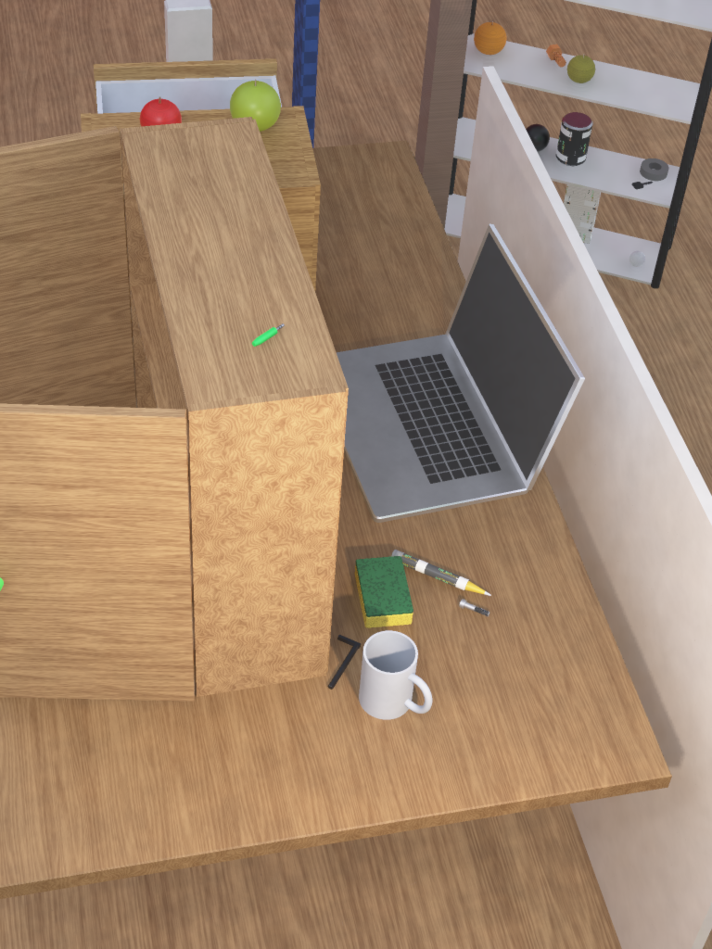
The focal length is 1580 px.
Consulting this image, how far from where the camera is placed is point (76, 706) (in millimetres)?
2011

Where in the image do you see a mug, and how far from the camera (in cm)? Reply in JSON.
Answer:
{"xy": [390, 688], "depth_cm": 197.4}

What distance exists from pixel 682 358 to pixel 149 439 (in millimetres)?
2301

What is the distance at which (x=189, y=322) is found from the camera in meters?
1.762

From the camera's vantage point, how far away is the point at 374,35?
465.9 centimetres

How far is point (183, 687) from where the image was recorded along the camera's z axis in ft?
6.564

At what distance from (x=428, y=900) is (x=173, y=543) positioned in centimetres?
118.1

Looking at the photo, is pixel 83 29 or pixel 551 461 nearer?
pixel 551 461

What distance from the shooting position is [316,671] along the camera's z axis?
205.4cm

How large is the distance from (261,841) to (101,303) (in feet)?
2.556

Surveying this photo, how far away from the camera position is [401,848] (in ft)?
9.157

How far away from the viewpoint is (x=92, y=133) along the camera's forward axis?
2000mm

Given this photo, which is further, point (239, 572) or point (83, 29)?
point (83, 29)

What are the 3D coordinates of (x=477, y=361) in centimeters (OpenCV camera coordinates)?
(18.8, -17.4, 243.3)

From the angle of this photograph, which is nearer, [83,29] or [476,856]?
[476,856]

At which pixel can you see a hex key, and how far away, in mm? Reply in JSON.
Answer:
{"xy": [346, 661], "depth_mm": 2075}

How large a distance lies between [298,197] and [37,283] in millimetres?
411

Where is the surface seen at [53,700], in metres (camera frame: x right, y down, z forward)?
(-0.387, 0.288, 2.015)

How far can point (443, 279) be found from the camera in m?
2.645
